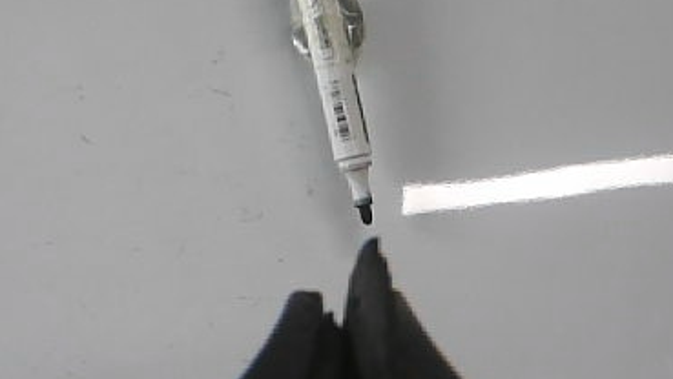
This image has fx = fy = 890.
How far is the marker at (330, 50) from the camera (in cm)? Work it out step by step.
Actual size ≈ 2.3 cm
Edge pixels: (304, 55), (361, 46)
Size in pixels = √((361 - 304)² + (55 - 46)²) = 58 px
Depth = focal length × actual size / size in pixels = 890 × 2.3 / 58 = 35.3 cm
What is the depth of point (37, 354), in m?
0.349
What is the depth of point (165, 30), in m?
0.367
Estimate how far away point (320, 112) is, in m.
0.363
